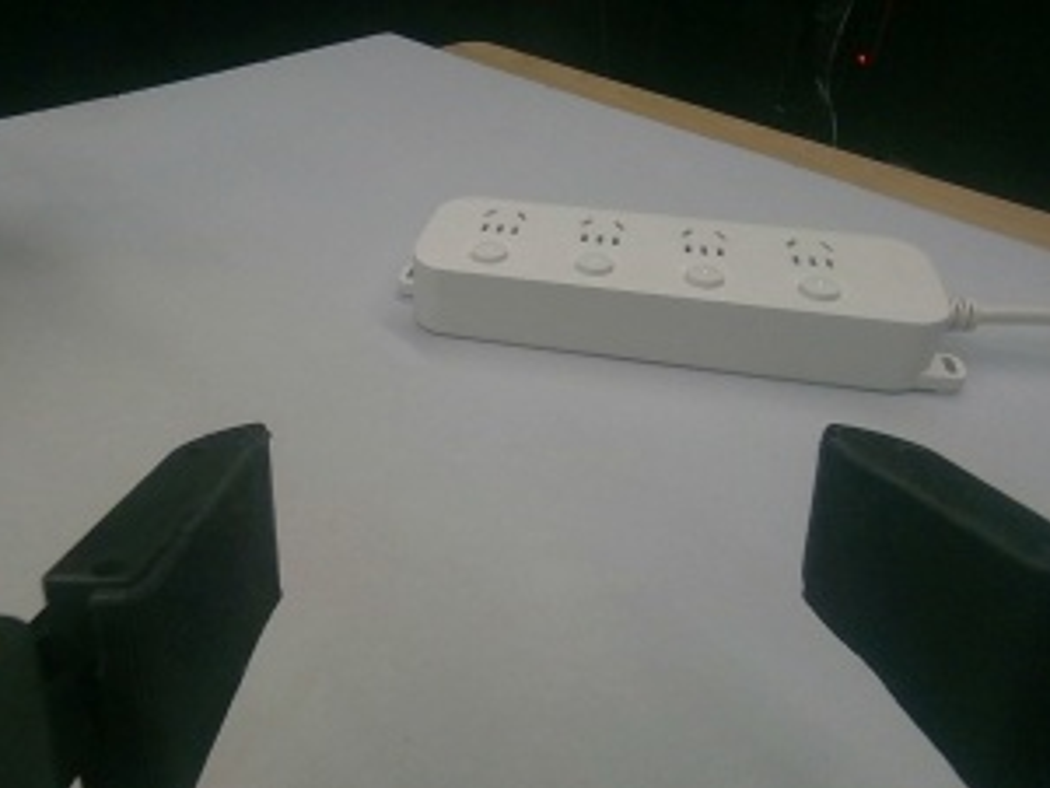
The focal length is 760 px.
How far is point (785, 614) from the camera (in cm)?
21.1
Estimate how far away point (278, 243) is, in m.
0.380
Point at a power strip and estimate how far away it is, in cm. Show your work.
Location: (701, 292)
Opposite edges: (413, 258), (948, 321)
Apparent size = sqrt((948 - 413)^2 + (321 - 258)^2) = 539 px
Actual size ≈ 19.6 cm
Depth = focal length * actual size / apparent size = 760 * 19.6 / 539 = 27.6 cm
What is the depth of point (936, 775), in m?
0.177
